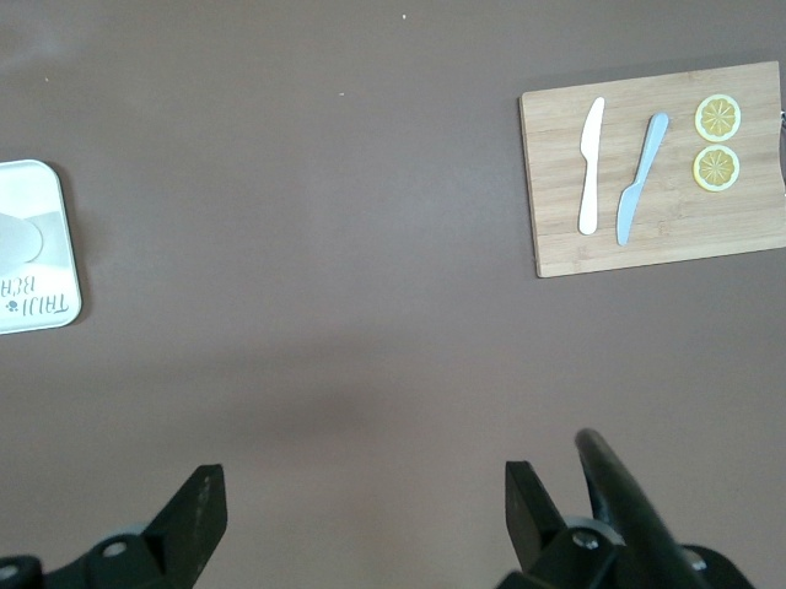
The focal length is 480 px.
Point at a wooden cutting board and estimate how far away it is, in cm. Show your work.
Pixel: (683, 221)
Opposite edges: (646, 78), (669, 261)
Apparent size = sqrt((669 - 646)^2 + (261 - 78)^2) = 184 px
Physical size: about 23.6 cm
Distance from the camera = focal length * physical size / apparent size = 480 * 23.6 / 184 = 61.6 cm
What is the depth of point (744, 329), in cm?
63.6
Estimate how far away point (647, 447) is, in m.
0.65
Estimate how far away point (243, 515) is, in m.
0.66
